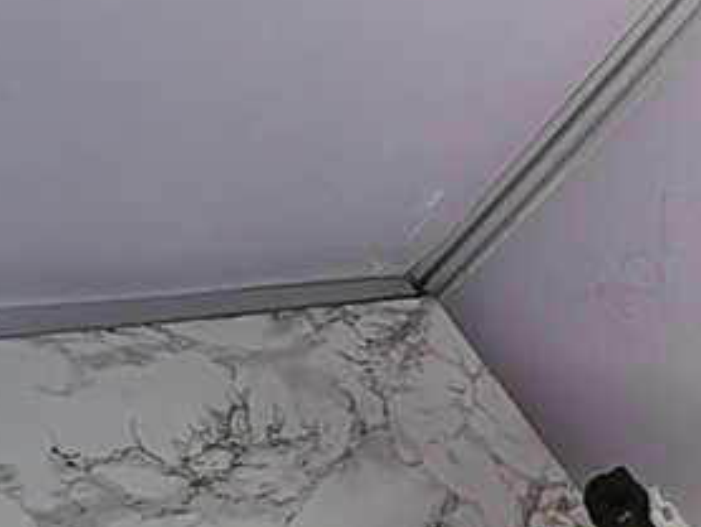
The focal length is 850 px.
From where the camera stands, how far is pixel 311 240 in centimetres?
65.2

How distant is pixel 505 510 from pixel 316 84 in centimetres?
34.3

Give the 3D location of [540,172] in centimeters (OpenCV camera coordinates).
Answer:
(17.7, -8.3, 77.5)

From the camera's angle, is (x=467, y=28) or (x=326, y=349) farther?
(x=326, y=349)

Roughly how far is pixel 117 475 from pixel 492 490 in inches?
12.64

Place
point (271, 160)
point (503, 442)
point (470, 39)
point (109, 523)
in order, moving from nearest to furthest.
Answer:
point (109, 523) → point (271, 160) → point (470, 39) → point (503, 442)

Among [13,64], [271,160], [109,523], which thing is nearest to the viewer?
[13,64]

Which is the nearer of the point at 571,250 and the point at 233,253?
the point at 233,253

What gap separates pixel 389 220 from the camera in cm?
71.6

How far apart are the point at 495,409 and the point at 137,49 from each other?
0.46 metres

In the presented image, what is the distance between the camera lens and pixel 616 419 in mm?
757

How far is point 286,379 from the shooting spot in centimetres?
56.2

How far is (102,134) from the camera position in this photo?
1.370 feet

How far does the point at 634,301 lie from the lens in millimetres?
748

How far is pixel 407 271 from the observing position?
2.733 feet

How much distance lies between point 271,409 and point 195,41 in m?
0.24

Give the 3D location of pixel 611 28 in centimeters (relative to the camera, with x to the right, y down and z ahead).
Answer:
(22.8, -19.8, 69.3)

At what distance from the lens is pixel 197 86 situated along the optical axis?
436 millimetres

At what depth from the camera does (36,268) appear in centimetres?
46.1

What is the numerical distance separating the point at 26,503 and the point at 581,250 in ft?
1.84

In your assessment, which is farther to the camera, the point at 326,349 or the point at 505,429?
the point at 505,429

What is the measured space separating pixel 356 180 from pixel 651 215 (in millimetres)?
291

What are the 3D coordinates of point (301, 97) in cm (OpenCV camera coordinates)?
(-2.8, -9.9, 50.3)
